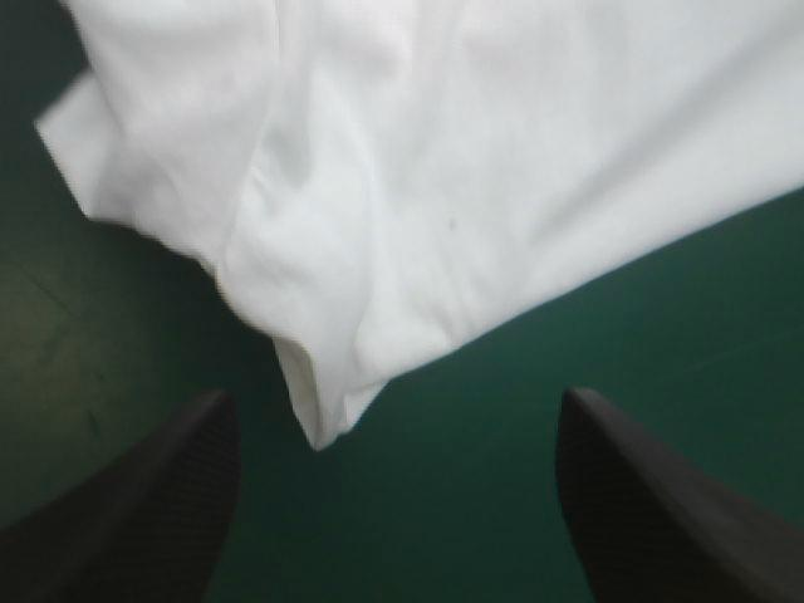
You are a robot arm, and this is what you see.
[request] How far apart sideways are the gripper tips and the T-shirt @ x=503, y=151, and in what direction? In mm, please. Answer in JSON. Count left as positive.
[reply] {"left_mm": -33}
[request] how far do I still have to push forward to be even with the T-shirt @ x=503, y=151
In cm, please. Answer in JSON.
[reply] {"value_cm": 10.1}
